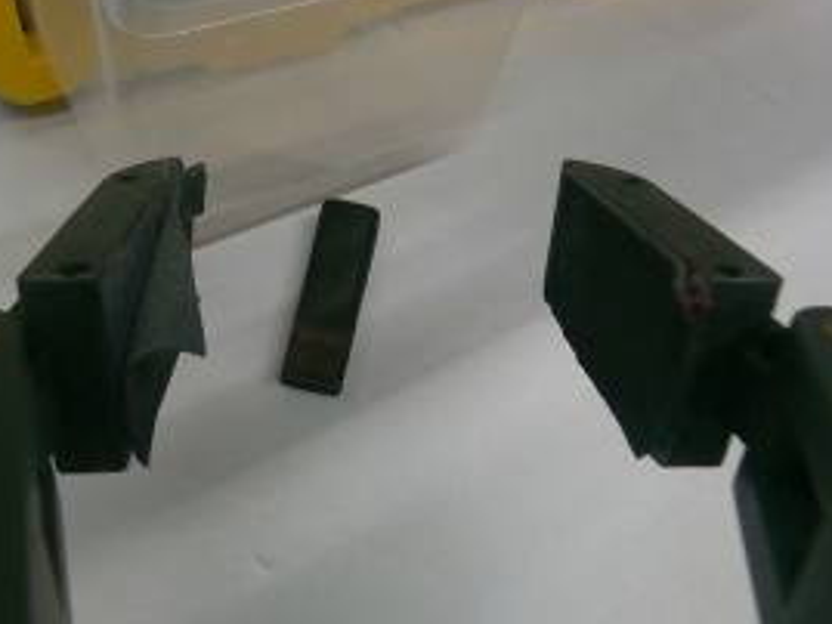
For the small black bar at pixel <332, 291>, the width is 17 mm.
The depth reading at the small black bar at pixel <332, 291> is 185 mm.
